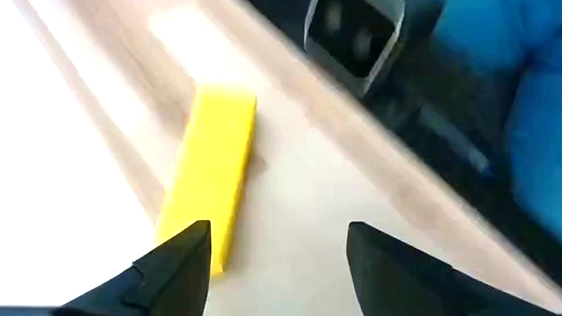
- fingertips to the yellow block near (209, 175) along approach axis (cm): 3.6
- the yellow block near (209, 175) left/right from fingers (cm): left 2.5
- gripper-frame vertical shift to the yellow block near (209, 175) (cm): up 0.6
